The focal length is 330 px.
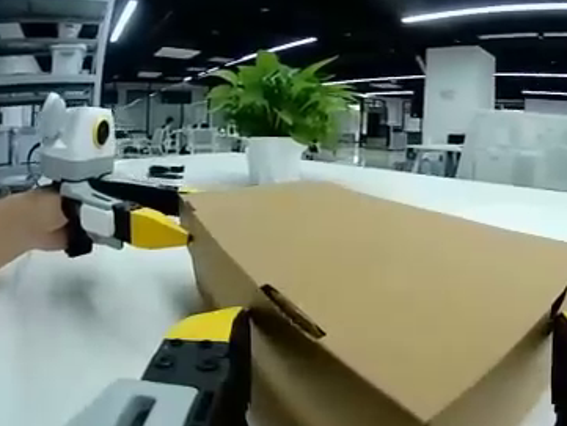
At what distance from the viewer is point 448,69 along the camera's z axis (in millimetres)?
4031

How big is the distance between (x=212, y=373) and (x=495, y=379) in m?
0.079

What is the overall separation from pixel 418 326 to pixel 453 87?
194.78 inches

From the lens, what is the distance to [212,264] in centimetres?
19.3

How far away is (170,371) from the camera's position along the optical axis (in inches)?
3.26

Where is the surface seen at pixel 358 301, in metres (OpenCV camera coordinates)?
(0.025, 0.031, 0.112)

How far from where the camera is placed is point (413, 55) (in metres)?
4.313

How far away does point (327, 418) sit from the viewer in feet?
0.319

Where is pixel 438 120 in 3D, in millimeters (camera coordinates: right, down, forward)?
(2193, -1325, 4207)

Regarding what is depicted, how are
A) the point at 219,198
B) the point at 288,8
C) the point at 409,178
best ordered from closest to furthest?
the point at 219,198 < the point at 409,178 < the point at 288,8

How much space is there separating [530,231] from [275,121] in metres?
0.574

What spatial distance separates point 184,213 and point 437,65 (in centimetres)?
493.9

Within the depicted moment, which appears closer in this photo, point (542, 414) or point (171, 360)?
point (171, 360)

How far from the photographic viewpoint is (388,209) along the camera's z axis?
214 mm

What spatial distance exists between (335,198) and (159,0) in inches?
176.46

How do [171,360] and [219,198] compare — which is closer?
[171,360]

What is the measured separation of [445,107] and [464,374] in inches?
192.65

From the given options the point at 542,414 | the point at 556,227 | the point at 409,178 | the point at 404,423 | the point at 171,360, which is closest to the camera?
the point at 404,423

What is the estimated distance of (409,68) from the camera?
438.1 cm

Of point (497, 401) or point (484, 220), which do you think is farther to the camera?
point (484, 220)

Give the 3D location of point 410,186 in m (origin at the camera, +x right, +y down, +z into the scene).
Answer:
(0.343, -0.070, 0.845)

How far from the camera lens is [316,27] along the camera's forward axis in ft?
13.829

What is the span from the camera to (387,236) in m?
0.167
